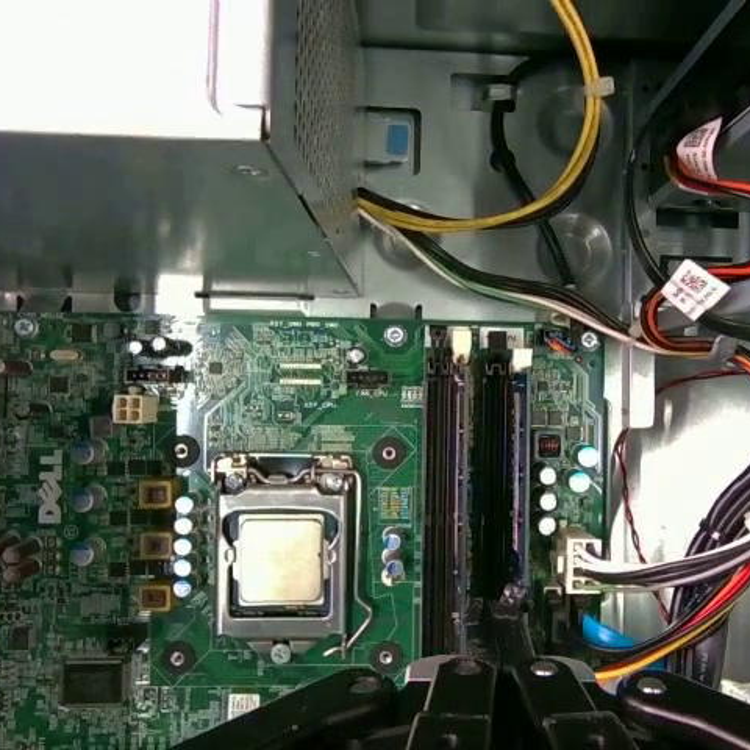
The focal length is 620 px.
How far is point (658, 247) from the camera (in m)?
0.24
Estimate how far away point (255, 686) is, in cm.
22.5
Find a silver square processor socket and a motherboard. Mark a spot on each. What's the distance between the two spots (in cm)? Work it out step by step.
Silver square processor socket: at (278, 569), depth ≈ 22.1 cm
Motherboard: at (219, 511), depth ≈ 22.0 cm
Offset in the image plane ≈ 3.0 cm
Depth offset = 22.1 - 22.0 = 0.1 cm
Total distance = sqrt(offset in the image plane^2 + depth offset^2) = sqrt(3.0^2 + 0.1^2) = 3.0 cm
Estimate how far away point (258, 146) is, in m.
0.09
